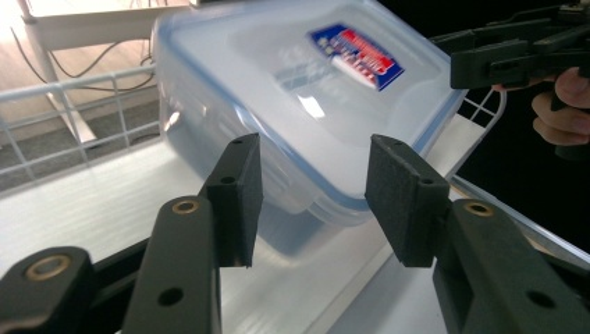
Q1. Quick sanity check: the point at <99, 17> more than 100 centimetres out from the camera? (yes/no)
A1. Yes

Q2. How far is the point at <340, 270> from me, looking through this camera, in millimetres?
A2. ~365 millimetres

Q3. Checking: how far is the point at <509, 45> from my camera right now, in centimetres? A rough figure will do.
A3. ~18 centimetres

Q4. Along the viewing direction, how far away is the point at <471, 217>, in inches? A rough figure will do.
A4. ~3 inches

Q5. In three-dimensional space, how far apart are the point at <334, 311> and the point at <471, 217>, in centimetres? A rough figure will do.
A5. ~30 centimetres

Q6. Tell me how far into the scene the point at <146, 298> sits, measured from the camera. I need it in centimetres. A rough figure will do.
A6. ~5 centimetres

